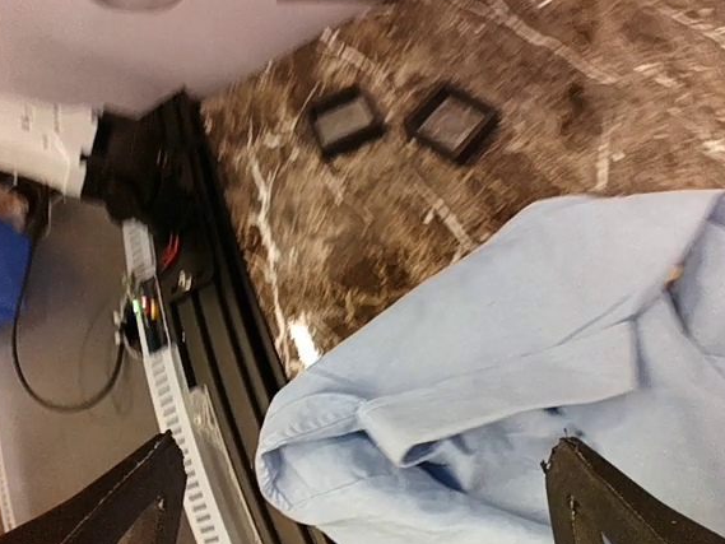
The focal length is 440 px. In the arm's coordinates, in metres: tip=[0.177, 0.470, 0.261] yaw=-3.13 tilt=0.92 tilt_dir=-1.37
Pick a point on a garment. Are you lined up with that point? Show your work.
Garment: pixel (410, 441)
Spot straight below the gripper: (434, 451)
Error right in the image: about -0.009 m
Error up in the image: about 0.006 m
Image right, in the arm's axes = (cos(yaw), sin(yaw)) = (cos(-3.13), sin(-3.13)) = (-1.000, -0.012)
Image up, in the arm's axes = (-sin(yaw), cos(yaw)) = (0.012, -1.000)
Move = error right * image right + error up * image up = -0.009 * (-1.000, -0.012) + 0.006 * (0.012, -1.000) = (0.009, -0.006) m
Target = tip + move = (0.177, 0.470) + (0.009, -0.006) = (0.186, 0.464) m
Length of the move = sqrt(0.009^2 + (-0.006)^2) = 0.011 m
Lined up (within 0.02 m)? 0.011 < 0.02, so yes
